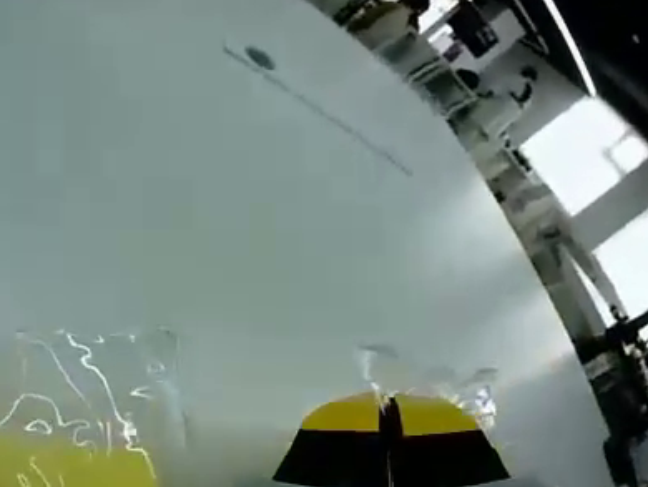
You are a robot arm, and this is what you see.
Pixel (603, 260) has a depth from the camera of 348.9 centimetres.
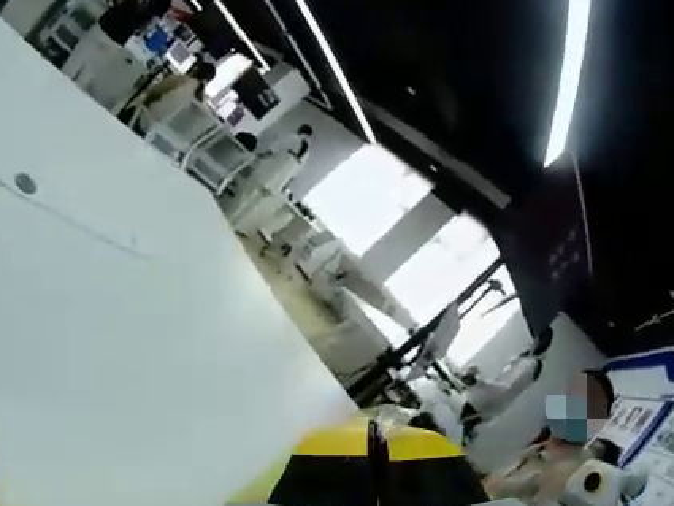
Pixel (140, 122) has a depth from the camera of 209.7 centimetres.
